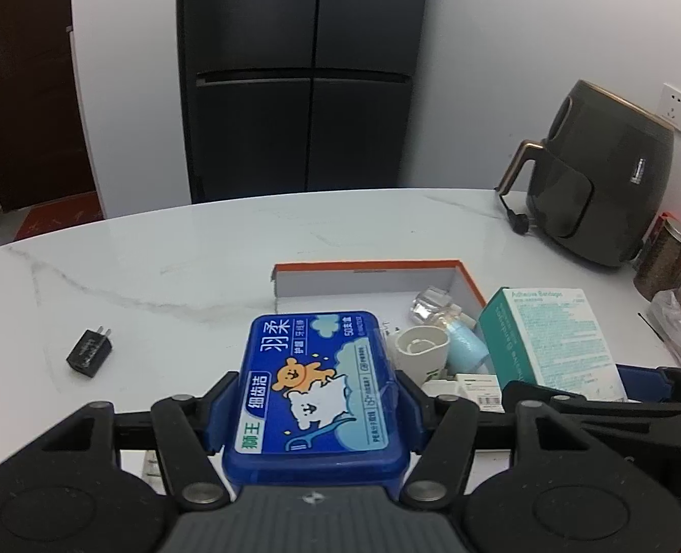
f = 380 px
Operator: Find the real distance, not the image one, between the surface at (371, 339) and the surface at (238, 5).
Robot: roughly 125.2cm
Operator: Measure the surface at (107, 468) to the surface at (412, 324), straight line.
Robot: roughly 39.7cm
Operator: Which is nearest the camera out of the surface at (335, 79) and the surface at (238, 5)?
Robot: the surface at (238, 5)
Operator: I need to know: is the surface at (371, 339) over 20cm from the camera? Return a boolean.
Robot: false
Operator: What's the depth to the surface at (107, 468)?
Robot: roughly 5.7cm
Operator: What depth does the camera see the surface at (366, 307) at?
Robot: roughly 44.5cm
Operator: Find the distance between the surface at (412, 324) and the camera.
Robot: roughly 43.2cm
